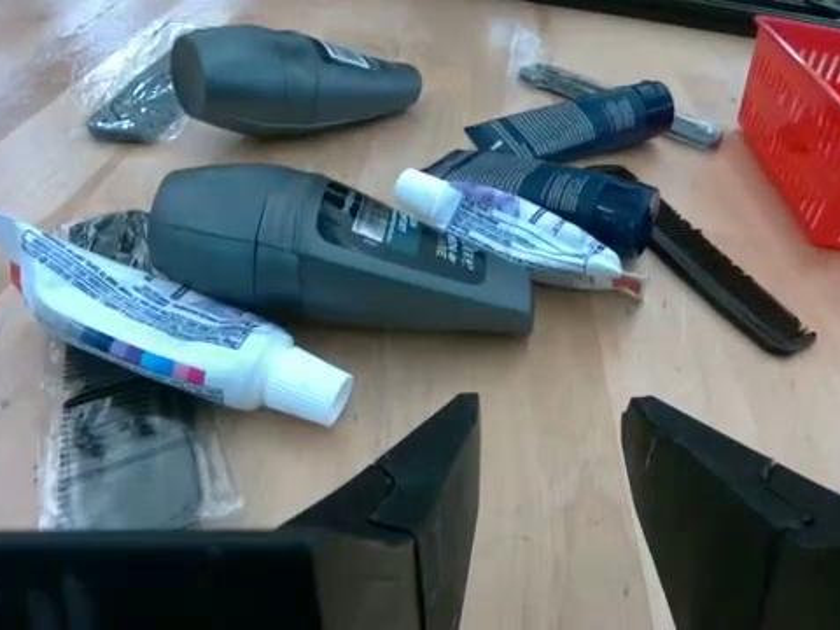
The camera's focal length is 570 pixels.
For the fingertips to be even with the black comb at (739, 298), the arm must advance 11.0 cm.
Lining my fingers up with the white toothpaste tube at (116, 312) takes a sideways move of 10.8 cm left.
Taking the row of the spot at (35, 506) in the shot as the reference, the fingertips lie above it.
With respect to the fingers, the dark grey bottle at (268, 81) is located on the left.
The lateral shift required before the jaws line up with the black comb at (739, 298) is 8.0 cm right.
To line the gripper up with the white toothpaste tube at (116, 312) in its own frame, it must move 0.7 cm up.
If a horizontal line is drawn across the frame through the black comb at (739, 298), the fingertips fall below it.
